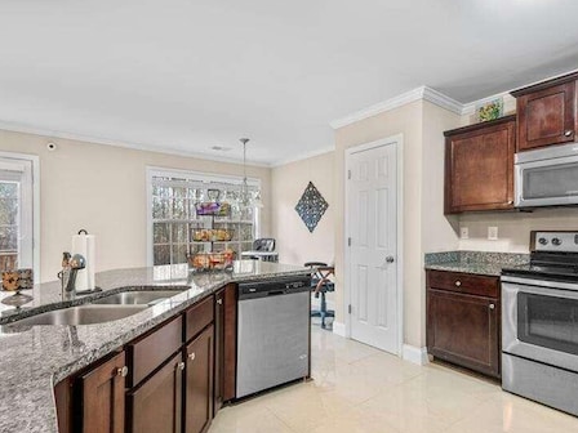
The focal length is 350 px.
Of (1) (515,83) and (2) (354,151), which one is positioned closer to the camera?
(1) (515,83)

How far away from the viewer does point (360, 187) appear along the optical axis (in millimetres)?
3610

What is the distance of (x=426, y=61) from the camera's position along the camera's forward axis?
8.44 feet

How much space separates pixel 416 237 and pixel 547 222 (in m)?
1.05

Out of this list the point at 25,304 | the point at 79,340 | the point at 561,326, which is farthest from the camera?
the point at 561,326

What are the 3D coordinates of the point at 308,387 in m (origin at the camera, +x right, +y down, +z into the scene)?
(0.16, 1.29, 2.59)

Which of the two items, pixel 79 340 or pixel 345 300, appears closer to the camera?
pixel 79 340

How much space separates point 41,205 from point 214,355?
352cm

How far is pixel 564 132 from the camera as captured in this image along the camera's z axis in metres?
2.41

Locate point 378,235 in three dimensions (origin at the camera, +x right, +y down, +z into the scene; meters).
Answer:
(0.89, 0.19, 3.40)

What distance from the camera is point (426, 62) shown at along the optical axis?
8.51 ft

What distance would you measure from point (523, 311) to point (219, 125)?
3.58 m

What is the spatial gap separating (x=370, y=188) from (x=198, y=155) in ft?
10.6

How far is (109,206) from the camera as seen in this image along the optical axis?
4.92 m

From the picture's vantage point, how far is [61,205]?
4542 millimetres

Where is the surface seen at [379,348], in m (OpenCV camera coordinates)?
(0.89, 1.30, 3.33)

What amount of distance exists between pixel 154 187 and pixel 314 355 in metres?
3.54

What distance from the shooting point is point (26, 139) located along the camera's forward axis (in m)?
4.36

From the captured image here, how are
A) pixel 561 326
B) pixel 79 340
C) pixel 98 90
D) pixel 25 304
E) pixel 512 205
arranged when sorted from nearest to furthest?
1. pixel 79 340
2. pixel 25 304
3. pixel 561 326
4. pixel 512 205
5. pixel 98 90

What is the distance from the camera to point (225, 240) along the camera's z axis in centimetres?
274

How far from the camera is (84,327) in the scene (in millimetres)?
1187

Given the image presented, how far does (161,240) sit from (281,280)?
11.4 ft

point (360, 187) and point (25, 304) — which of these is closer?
point (25, 304)
